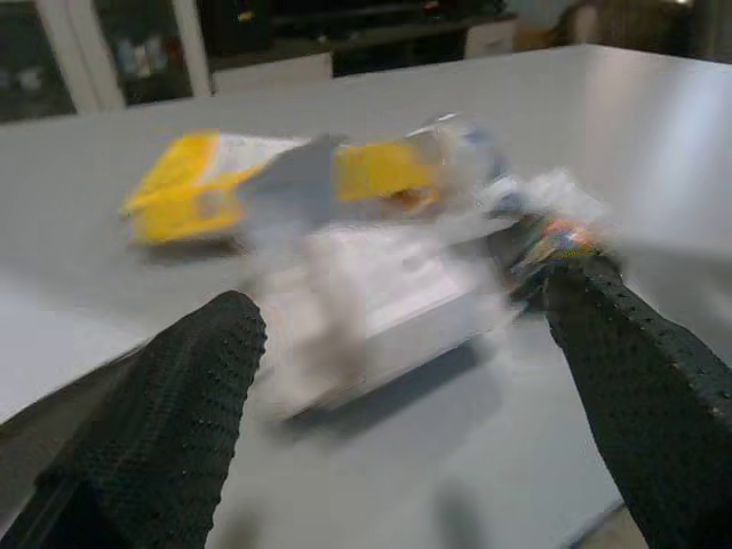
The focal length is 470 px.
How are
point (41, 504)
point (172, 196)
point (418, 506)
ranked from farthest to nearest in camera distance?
1. point (172, 196)
2. point (418, 506)
3. point (41, 504)

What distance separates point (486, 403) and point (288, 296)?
0.347 ft

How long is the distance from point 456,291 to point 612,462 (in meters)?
0.125

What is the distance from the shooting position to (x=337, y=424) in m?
0.214

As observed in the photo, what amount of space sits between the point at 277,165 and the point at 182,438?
7.67 inches

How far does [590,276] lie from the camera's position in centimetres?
9.0

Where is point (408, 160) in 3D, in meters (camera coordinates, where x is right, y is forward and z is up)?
(0.024, 0.289, 0.073)

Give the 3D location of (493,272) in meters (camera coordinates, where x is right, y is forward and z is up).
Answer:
(0.070, 0.269, 0.003)

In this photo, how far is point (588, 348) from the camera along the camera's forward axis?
86mm

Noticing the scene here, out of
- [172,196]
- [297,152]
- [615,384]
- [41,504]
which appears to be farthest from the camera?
[172,196]

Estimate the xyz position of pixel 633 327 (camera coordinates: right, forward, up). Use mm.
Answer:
(42, 74, -8)

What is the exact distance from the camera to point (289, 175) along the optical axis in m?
0.243

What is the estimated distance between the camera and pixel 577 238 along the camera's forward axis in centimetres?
26.2

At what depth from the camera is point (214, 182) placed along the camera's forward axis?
0.299 meters

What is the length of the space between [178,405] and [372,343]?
12.1 cm

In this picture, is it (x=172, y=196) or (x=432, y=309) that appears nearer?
(x=432, y=309)

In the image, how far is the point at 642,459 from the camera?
0.229 feet

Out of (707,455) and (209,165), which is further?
(209,165)

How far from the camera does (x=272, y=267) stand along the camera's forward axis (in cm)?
22.5

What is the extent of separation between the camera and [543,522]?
0.593 feet

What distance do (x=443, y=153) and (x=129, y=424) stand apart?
263mm

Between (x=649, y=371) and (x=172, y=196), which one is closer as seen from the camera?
(x=649, y=371)

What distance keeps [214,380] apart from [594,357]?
66 millimetres
